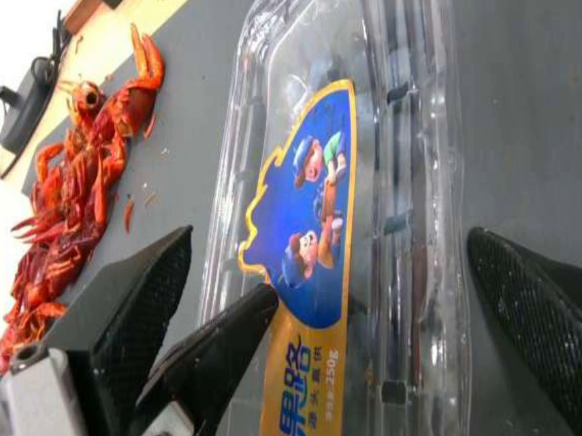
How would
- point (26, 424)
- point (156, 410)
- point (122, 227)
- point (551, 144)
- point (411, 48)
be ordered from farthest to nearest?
1. point (122, 227)
2. point (411, 48)
3. point (551, 144)
4. point (156, 410)
5. point (26, 424)

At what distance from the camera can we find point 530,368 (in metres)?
0.088

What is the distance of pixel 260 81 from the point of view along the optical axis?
8.62 inches

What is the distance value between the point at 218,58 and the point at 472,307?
0.231 metres

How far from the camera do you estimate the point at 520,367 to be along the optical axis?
0.103 m

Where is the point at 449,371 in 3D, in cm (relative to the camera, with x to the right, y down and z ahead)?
(5.5, 4.0, 11.2)

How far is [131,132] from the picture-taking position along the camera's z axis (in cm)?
30.4

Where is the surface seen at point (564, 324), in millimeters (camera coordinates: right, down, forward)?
(65, 19, 76)

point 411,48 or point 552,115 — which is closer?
point 552,115

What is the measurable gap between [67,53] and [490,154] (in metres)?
0.666

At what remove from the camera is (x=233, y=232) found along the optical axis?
0.658 ft

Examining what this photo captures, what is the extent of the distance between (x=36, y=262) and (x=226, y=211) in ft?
0.742

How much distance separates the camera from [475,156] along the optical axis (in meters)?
0.129

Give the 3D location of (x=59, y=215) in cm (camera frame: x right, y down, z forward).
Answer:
(-21.9, -0.1, 31.9)

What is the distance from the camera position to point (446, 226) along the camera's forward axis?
0.125 metres

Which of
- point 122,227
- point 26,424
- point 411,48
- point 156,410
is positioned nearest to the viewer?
point 26,424

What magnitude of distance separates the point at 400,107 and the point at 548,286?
3.36 inches

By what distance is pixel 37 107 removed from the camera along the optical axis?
0.571m

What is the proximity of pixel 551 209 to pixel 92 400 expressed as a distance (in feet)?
0.462

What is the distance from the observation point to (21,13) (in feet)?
2.280

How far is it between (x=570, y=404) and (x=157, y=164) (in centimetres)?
27.7

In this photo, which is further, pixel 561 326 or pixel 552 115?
pixel 552 115

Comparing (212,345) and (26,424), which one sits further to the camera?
(212,345)
